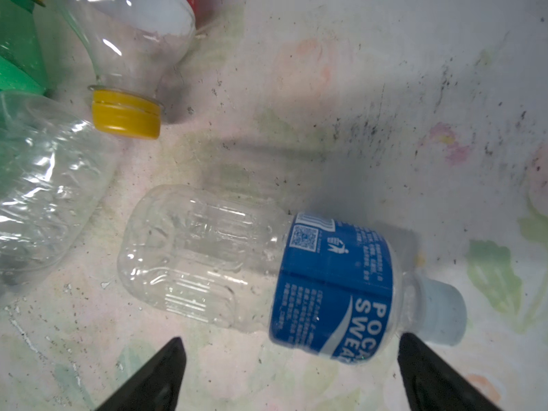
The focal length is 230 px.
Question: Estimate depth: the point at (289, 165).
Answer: 15.1 centimeters

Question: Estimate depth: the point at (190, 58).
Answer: 15.6 centimeters

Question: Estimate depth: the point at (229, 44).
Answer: 15.1 centimeters

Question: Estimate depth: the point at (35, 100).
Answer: 15.7 centimeters

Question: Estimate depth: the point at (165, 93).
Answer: 16.0 centimeters

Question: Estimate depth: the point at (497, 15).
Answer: 12.6 centimeters

